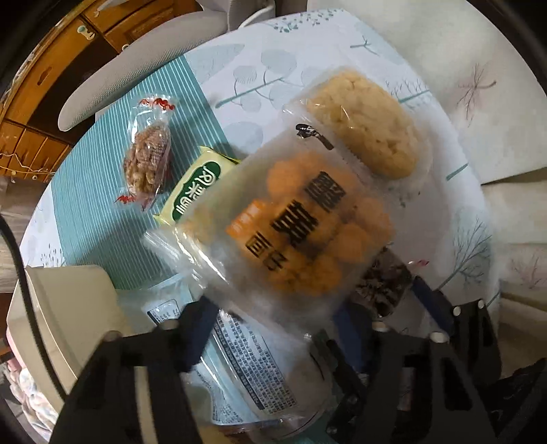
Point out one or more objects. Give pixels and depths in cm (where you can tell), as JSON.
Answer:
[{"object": "green packet", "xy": [195, 191]}, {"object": "pale yellow crispy cake pack", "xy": [366, 137], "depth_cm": 11.2}, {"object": "small nut-bar pack", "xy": [147, 164], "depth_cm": 12.0}, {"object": "white bin", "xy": [62, 314]}]

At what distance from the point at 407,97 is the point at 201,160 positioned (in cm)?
19.0

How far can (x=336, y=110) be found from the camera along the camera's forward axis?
0.113 meters

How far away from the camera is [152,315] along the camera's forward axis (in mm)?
120

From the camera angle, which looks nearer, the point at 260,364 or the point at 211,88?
the point at 260,364

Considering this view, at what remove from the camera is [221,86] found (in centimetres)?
14.2

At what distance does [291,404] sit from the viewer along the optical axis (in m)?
0.117

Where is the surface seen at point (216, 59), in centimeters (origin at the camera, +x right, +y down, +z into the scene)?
(-5.1, -15.9, 14.1)

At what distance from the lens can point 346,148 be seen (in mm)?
115

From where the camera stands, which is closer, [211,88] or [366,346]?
[366,346]

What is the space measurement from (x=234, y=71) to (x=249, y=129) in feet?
0.213

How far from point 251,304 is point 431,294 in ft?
0.429

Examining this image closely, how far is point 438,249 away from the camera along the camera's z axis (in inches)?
5.53

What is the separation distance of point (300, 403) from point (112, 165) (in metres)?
0.256

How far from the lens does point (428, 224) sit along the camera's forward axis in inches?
5.52

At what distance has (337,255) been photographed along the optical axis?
0.089 metres

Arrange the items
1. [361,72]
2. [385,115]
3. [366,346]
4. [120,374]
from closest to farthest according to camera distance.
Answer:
[120,374]
[366,346]
[385,115]
[361,72]

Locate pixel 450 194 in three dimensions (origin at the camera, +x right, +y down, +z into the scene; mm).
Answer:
(163, -34, 138)
